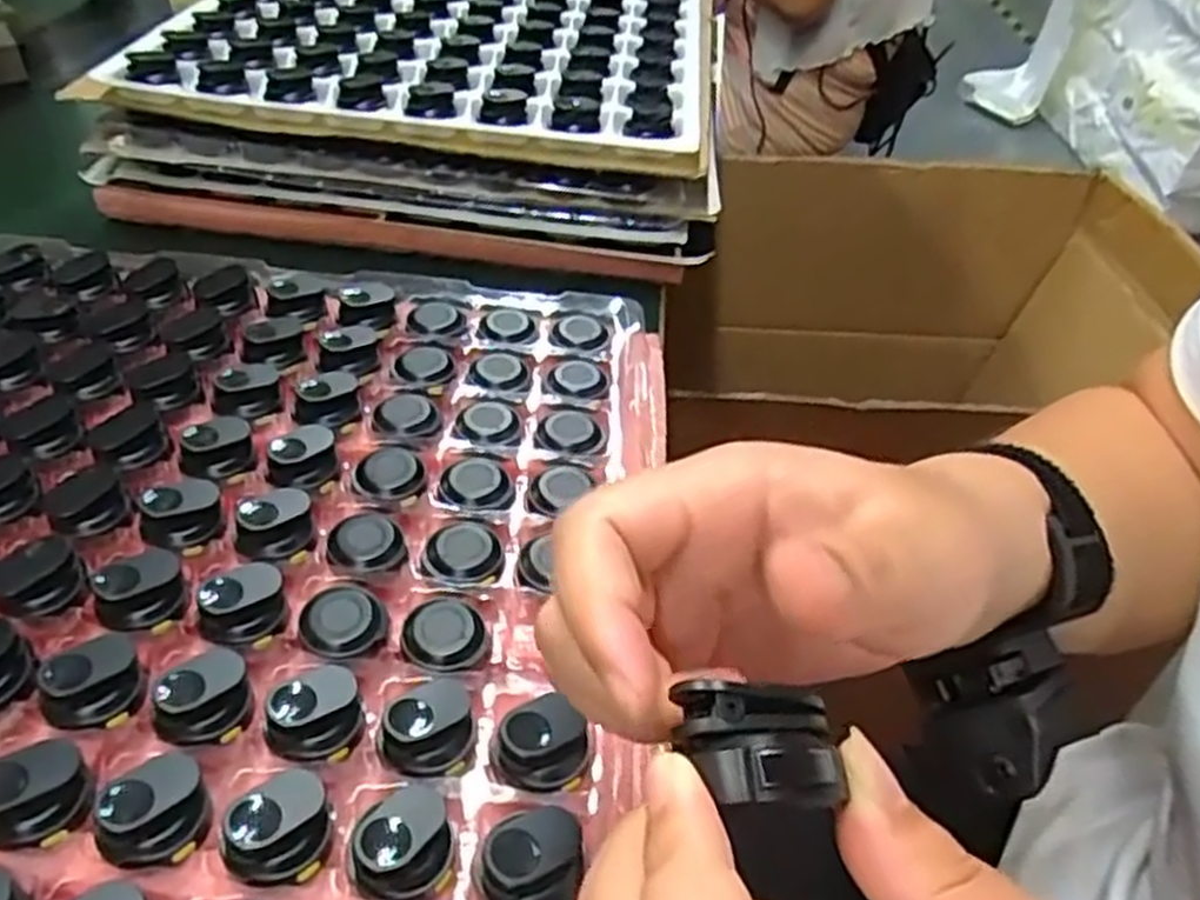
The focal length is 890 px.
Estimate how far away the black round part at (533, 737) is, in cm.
27.3
